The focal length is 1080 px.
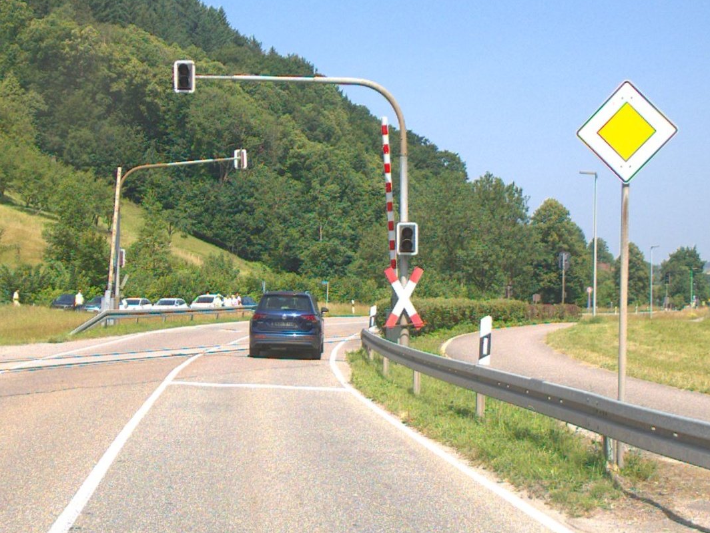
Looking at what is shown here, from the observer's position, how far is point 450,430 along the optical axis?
1217 cm

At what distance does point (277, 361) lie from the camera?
25.6 meters

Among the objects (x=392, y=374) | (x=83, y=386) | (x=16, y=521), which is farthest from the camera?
(x=392, y=374)

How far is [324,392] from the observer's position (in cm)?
1800

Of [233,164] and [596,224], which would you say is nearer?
[233,164]

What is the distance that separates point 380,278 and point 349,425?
9.33 metres

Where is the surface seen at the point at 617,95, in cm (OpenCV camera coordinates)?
(218, -135, 926)

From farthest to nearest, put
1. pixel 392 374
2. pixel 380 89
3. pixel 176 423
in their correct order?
1. pixel 380 89
2. pixel 392 374
3. pixel 176 423

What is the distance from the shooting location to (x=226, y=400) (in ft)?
53.0

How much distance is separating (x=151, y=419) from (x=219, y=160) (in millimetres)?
26488

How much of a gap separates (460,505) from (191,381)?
1116 cm

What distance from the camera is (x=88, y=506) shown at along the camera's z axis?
25.1 ft

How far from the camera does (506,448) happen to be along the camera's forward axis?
10293mm

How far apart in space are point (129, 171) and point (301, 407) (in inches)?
1000

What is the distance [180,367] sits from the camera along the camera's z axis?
73.4ft

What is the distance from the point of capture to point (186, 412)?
14.1 m

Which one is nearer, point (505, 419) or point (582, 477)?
point (582, 477)

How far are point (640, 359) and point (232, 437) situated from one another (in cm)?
1222

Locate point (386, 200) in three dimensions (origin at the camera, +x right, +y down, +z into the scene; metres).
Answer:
(0.66, -1.36, 23.44)

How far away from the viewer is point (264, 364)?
79.7 feet

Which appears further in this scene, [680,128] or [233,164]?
[233,164]

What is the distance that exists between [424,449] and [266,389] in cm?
730

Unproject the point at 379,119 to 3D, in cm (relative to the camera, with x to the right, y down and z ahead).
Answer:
(51, -301, 2342)
